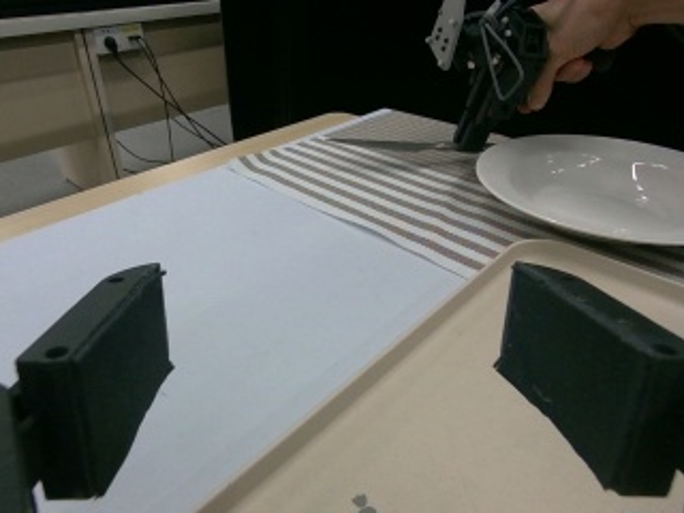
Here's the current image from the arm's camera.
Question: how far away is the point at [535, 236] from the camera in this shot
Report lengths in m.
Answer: About 0.400 meters.

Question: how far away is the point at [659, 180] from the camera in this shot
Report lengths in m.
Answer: About 0.439 meters.

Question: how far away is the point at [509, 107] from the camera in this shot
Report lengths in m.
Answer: About 0.436 meters.

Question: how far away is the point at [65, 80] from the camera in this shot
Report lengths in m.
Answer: About 1.454 meters.

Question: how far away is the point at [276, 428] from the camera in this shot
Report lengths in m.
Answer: About 0.234 meters.

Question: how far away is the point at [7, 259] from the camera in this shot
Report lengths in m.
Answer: About 0.348 meters.

